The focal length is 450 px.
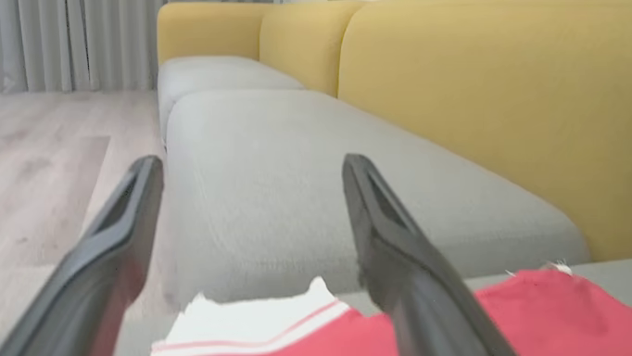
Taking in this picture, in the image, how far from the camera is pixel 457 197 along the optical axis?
71.6 centimetres

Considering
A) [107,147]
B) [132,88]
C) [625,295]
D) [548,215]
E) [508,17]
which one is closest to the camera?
[625,295]

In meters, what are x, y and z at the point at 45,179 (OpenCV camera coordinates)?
(-0.994, 0.010, 1.551)

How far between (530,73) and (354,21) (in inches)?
31.86

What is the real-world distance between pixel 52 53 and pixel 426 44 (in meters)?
2.967

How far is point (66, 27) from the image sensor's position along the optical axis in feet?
9.853

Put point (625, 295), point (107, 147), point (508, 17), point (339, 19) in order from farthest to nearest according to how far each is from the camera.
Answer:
point (107, 147), point (339, 19), point (508, 17), point (625, 295)

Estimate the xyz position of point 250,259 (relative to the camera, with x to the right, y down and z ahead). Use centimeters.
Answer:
(-8.0, 9.7, 55.0)

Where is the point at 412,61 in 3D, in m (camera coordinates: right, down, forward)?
(0.243, -0.300, 1.183)

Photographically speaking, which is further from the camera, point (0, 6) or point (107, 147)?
point (0, 6)

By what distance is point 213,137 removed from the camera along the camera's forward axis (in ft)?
3.145

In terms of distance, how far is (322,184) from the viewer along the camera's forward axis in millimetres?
700

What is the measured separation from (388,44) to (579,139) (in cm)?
65.7

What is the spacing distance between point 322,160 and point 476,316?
0.736m

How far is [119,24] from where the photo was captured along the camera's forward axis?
123.53 inches

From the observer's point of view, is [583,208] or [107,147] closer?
[583,208]

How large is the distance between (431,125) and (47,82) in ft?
10.012

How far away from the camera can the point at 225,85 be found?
159.2cm

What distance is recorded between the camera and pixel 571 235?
711mm

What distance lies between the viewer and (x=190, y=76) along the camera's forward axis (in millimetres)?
1795

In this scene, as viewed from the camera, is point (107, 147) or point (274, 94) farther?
point (107, 147)

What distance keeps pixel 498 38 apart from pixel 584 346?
0.693m

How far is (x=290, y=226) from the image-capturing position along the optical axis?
0.595 meters
